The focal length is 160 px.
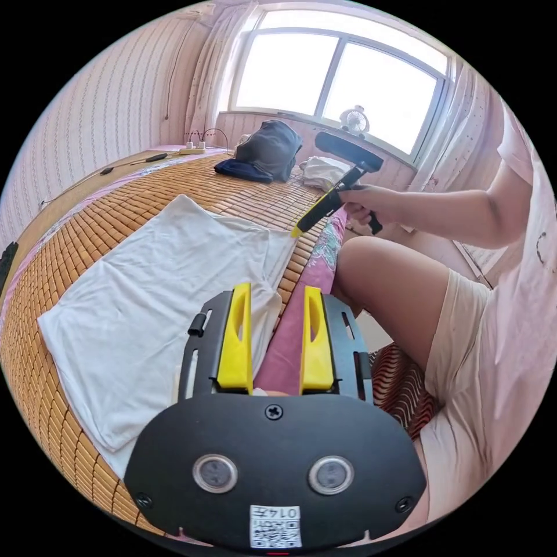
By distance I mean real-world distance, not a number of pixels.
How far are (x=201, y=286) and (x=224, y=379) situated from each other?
192 mm

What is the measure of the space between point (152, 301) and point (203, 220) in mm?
208

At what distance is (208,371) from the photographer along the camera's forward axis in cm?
6.2

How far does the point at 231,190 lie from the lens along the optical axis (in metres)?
0.46

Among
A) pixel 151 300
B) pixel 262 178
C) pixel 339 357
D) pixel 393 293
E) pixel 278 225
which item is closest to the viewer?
pixel 339 357

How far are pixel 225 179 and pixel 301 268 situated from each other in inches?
19.24

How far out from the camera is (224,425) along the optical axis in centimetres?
4.0

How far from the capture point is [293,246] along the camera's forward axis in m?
0.33

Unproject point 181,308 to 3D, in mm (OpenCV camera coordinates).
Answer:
(-132, 32, 196)

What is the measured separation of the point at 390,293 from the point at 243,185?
20.81 inches

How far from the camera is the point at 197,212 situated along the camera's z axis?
314 millimetres

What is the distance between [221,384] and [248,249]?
0.853 ft

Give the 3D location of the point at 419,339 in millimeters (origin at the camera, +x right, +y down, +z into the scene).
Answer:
(246, 97, 217)

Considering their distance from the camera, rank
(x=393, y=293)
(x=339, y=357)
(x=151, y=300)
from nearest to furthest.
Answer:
(x=339, y=357)
(x=151, y=300)
(x=393, y=293)

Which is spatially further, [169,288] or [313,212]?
[313,212]

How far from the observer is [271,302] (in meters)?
0.23

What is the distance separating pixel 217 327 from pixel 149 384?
0.496 feet

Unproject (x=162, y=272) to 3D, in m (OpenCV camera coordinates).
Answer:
(-0.187, -0.018, 0.222)

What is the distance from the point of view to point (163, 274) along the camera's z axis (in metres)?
0.22

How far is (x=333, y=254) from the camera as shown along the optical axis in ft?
1.24

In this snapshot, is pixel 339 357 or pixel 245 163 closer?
pixel 339 357

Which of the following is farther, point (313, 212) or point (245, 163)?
point (245, 163)

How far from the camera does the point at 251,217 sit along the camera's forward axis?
1.205ft
